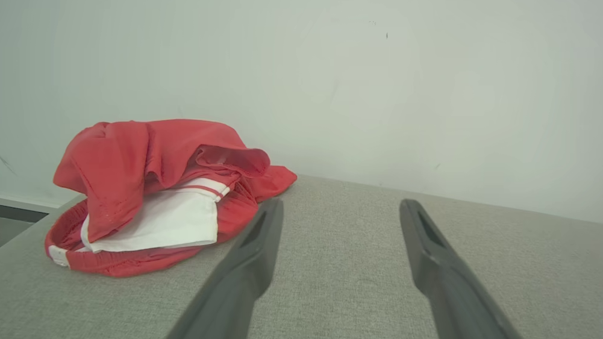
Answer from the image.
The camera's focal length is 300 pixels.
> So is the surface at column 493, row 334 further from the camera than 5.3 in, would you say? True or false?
false
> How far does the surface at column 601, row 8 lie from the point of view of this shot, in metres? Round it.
0.52 m
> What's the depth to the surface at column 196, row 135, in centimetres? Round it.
33 cm
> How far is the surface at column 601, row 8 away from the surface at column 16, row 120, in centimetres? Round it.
131 cm
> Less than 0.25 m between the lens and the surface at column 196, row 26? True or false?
false
